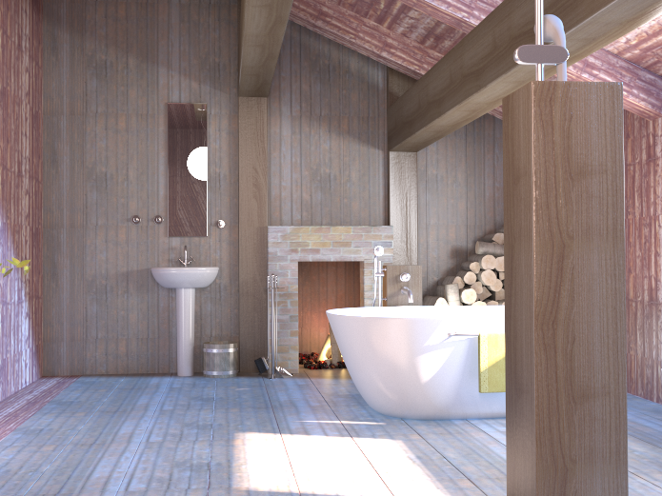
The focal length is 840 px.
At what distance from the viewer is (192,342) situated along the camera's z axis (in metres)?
7.32

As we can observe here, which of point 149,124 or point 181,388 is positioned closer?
point 181,388

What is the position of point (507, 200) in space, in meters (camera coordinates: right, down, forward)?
(0.52, -0.14, 2.49)

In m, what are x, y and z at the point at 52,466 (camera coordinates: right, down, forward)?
(-1.35, 1.06, 4.09)

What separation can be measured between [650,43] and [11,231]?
4.69 meters

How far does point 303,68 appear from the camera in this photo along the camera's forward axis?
25.3 feet

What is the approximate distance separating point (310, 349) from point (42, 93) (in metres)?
3.66

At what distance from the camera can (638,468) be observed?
4017mm

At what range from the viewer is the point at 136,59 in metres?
7.51

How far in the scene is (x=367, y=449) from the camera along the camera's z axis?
14.6 ft

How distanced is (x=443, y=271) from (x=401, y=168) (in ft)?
3.38

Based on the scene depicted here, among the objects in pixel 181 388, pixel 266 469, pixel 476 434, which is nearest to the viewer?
pixel 266 469

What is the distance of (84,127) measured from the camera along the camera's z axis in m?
7.45

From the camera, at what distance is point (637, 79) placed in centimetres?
570

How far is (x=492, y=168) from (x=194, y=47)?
9.70ft

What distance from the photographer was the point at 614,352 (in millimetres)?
2291

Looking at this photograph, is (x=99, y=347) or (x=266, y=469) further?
(x=99, y=347)

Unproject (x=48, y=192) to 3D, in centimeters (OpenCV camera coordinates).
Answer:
(-249, -49, 740)

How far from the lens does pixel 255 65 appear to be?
6312 mm

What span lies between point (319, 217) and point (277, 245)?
0.51 m

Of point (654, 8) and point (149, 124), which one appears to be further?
point (149, 124)

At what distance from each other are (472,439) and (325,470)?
106cm

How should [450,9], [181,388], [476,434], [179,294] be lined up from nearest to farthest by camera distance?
[476,434], [450,9], [181,388], [179,294]
